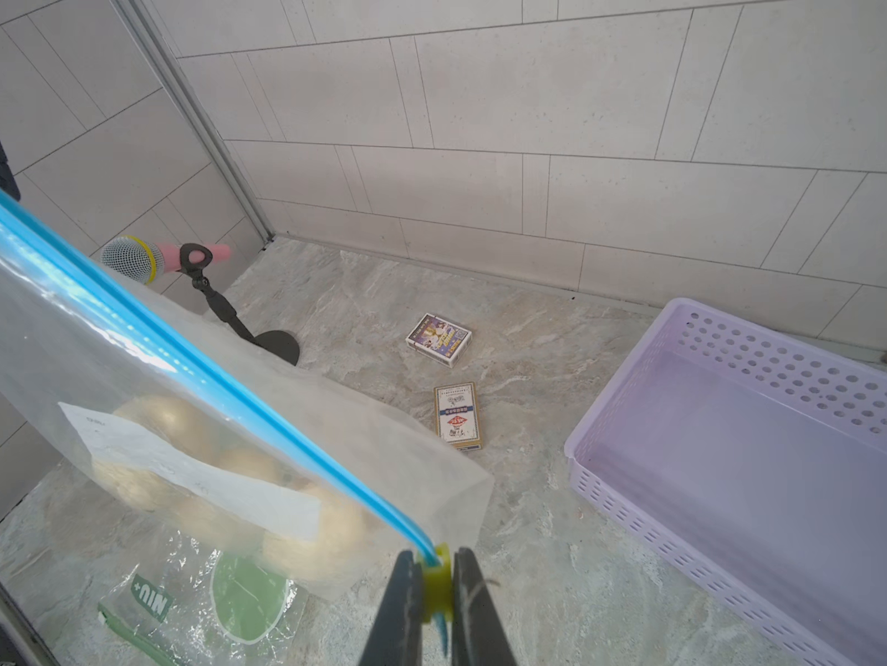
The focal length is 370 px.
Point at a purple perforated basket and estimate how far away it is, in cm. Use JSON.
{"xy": [781, 461], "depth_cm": 41.1}
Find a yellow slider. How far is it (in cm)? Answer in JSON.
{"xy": [434, 583], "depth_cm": 8.4}
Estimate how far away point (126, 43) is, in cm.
63.3
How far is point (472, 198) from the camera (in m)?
0.602
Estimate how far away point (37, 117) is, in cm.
57.0
